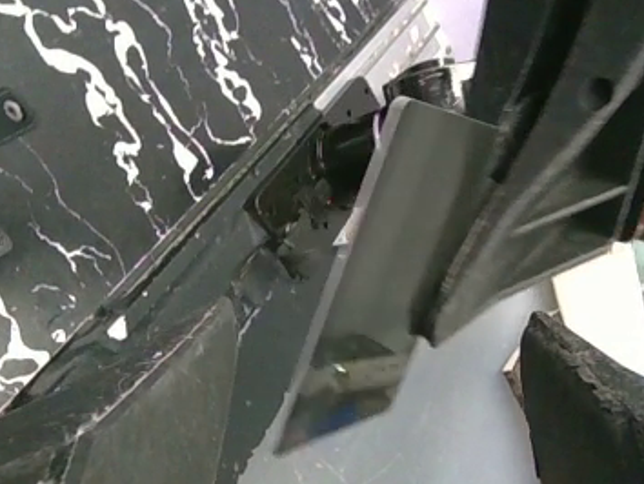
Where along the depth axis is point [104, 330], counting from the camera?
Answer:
37.0 centimeters.
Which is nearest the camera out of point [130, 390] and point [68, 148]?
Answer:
Point [130, 390].
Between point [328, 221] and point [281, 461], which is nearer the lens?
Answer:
Point [281, 461].
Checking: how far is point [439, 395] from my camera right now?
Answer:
60.7 centimeters.
